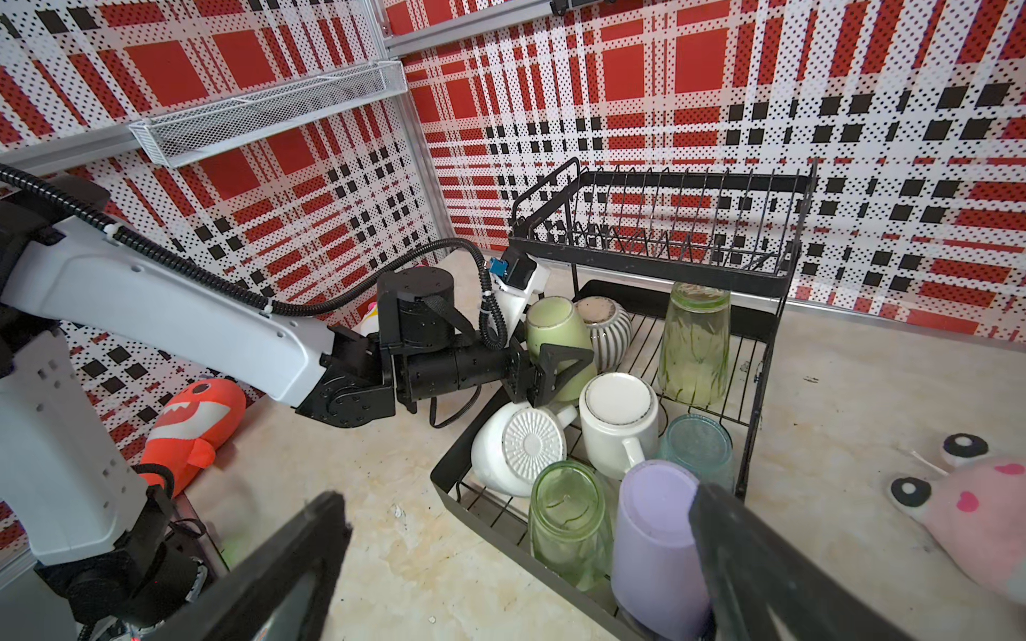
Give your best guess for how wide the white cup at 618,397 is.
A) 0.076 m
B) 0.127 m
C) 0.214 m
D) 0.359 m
A) 0.076 m
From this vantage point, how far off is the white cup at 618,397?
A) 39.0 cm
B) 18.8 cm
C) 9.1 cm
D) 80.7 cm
A) 39.0 cm
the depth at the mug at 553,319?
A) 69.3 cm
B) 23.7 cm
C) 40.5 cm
C) 40.5 cm
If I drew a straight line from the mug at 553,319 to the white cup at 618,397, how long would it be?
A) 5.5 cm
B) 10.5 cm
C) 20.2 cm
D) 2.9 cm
B) 10.5 cm
